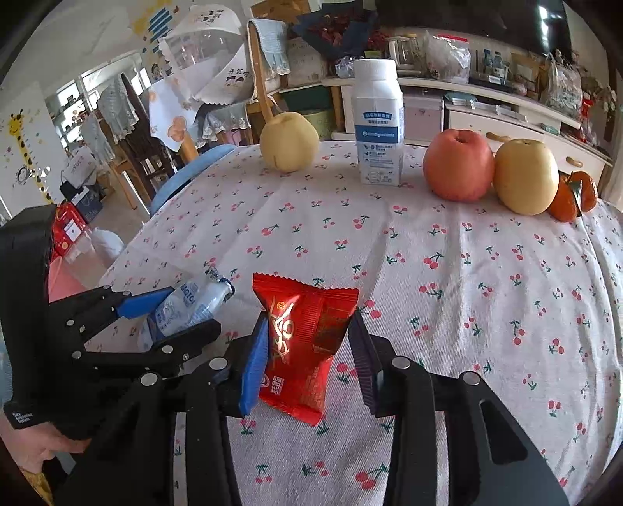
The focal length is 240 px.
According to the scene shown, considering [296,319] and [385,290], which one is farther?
[385,290]

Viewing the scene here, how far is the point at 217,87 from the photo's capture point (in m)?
0.929

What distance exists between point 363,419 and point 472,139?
240 mm

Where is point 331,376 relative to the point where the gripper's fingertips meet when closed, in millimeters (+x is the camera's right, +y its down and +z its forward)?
(10, 33, 0)

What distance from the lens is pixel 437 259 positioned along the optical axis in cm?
16.8

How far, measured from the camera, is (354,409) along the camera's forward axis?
4.46 inches

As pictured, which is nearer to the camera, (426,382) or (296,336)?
(426,382)

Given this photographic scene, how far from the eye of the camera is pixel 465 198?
0.192 metres

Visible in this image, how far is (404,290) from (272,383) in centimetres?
10.5

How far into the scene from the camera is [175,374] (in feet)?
0.353

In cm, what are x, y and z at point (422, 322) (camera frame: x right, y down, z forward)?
(7.0, 4.1, 13.9)

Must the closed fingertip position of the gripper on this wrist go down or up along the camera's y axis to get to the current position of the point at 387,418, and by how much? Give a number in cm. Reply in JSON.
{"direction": "down", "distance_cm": 5.1}

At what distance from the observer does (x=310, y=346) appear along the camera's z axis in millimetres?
112

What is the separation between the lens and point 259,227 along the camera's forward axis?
23.7 centimetres

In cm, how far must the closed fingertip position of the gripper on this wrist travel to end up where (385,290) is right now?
6.0

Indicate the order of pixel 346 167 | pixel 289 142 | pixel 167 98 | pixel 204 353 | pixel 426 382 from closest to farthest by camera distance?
pixel 426 382 → pixel 204 353 → pixel 289 142 → pixel 346 167 → pixel 167 98

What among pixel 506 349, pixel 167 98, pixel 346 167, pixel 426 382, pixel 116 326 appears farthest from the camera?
pixel 167 98

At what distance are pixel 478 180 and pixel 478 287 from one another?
0.101 metres

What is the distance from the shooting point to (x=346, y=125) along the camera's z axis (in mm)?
1178

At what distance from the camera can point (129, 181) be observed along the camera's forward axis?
61.95 inches

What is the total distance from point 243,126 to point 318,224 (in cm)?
128.7

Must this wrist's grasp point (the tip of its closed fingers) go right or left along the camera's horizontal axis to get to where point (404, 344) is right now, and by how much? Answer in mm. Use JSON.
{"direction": "right", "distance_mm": 55}

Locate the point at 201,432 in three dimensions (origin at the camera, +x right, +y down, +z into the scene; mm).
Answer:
(-28, 44, 44)

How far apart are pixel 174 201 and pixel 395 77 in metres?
0.355

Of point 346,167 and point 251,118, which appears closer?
point 346,167

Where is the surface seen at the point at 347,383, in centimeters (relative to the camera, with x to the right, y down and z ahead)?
(2.0, 7.3, 12.4)

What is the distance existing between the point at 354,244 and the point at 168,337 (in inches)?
6.14
